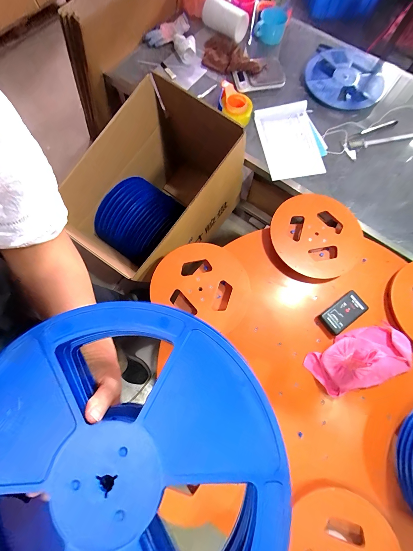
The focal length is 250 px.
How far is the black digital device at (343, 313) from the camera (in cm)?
69.9
